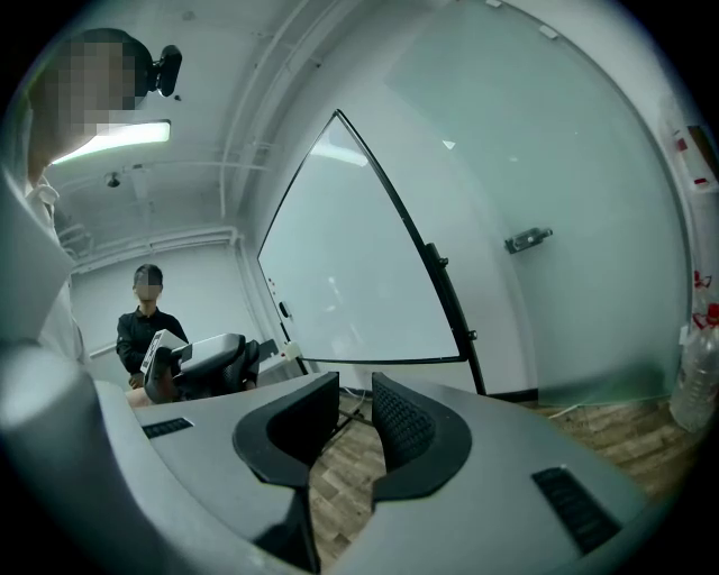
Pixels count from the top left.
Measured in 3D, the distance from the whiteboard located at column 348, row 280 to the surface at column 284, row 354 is 90.9 centimetres.
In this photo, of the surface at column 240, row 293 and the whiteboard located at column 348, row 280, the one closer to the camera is the whiteboard located at column 348, row 280.
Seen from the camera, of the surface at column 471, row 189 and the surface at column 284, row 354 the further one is the surface at column 284, row 354.
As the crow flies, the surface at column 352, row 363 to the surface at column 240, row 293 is 249.5 centimetres.
